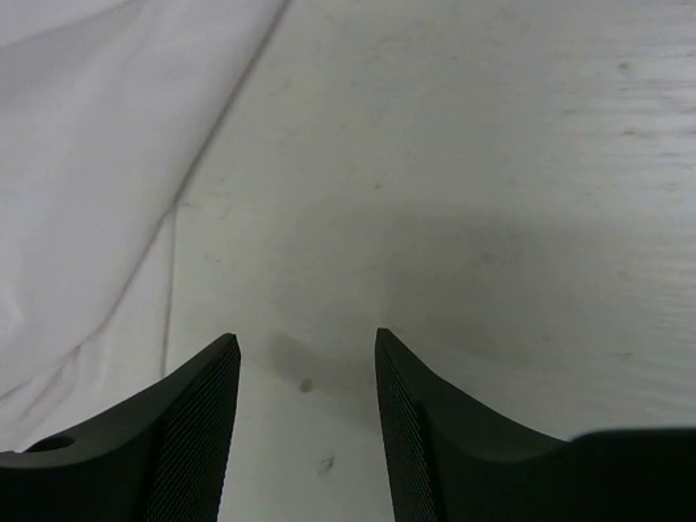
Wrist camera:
<question>Tell me how much farther the gripper must advance to line up with the T-shirt at (32, 153). [mm] Just the number.</question>
<answer>106</answer>
<question>How far laterally do the gripper fingers have to travel to be aligned with the T-shirt at (32, 153), in mm? Just the number. Use signs: + is left.</question>
<answer>122</answer>
